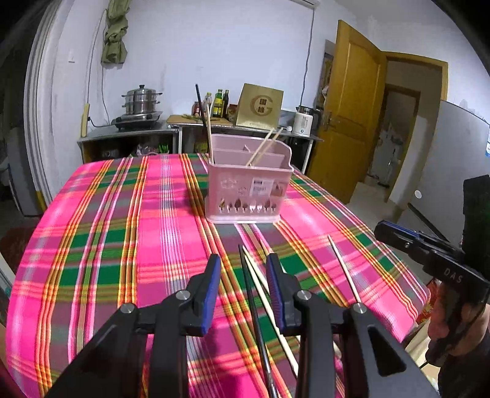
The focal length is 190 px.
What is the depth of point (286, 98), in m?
1.532
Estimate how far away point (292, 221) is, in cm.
37.6
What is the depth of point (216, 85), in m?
1.331
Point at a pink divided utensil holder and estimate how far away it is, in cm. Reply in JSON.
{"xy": [242, 194], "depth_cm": 31.8}
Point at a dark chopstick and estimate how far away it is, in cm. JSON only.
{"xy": [262, 350], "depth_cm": 16.2}
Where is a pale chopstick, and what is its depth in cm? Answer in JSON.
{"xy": [332, 243], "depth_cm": 32.9}
